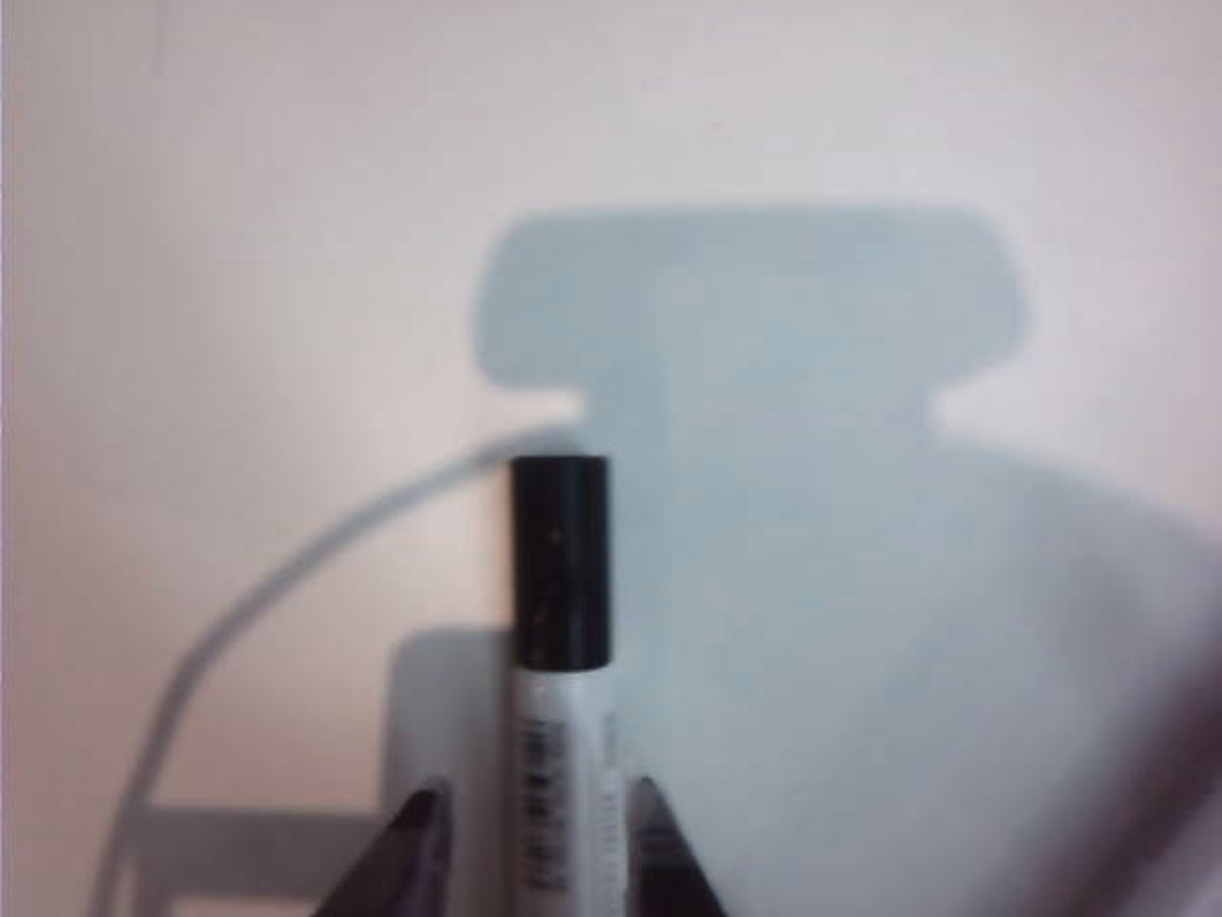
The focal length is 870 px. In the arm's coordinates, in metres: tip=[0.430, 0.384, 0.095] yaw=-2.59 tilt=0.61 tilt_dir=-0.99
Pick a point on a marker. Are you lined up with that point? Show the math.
Marker: pixel (558, 633)
Going straight down, the gripper lands at: (564, 728)
Error right in the image: about -0.001 m
Error up in the image: about 0.014 m
Image right, in the arm's axes = (cos(yaw), sin(yaw)) = (cos(-2.59), sin(-2.59)) = (-0.852, -0.524)
Image up, in the arm's axes = (-sin(yaw), cos(yaw)) = (0.524, -0.852)
Move = error right * image right + error up * image up = -0.001 * (-0.852, -0.524) + 0.014 * (0.524, -0.852) = (0.008, -0.011) m
Target = tip + move = (0.430, 0.384) + (0.008, -0.011) = (0.438, 0.373) m
Distance to move = sqrt(0.008^2 + (-0.011)^2) = 0.014 m
Lined up (within 0.02 m)? 0.014 < 0.02, so yes
